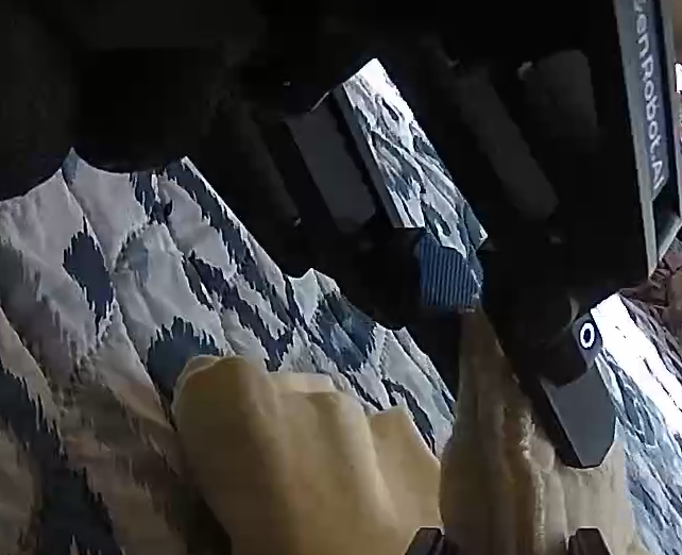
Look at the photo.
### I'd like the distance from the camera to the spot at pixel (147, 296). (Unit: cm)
Close to 26.8 cm.

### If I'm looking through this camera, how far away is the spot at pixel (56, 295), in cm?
It's about 23.3 cm away.

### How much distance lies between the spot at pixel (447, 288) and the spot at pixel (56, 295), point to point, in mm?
It comes to 121 mm.

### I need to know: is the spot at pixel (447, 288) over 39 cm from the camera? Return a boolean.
False

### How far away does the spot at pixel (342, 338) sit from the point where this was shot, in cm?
Roughly 35.5 cm from the viewpoint.

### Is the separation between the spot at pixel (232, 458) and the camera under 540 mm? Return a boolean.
True

